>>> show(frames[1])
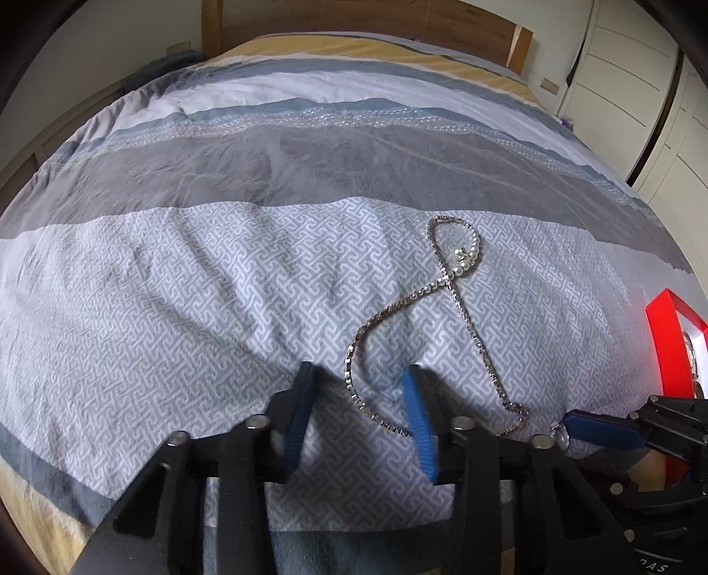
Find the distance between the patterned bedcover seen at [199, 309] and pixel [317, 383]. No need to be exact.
7 centimeters

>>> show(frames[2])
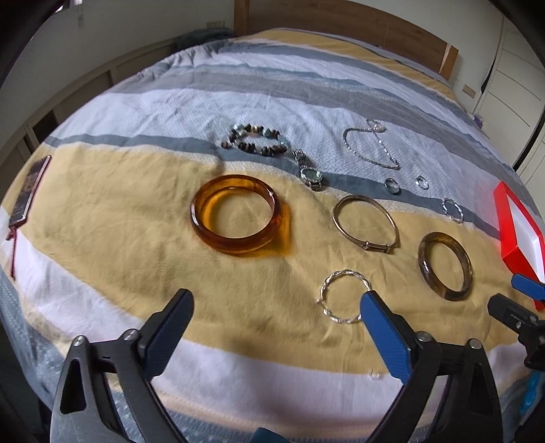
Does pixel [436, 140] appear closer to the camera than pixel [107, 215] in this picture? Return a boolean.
false

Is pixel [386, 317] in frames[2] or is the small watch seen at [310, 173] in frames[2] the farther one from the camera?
the small watch seen at [310, 173] in frames[2]

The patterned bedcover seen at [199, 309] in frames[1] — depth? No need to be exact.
11 centimeters

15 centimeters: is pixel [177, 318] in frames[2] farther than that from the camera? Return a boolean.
false

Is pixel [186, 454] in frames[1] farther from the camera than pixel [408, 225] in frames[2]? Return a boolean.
false

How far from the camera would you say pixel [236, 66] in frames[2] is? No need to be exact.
45 centimeters

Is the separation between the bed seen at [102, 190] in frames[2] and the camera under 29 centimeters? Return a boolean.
true

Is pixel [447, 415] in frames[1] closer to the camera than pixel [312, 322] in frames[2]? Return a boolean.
true

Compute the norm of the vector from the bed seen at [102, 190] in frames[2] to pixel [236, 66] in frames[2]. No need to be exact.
51 centimeters

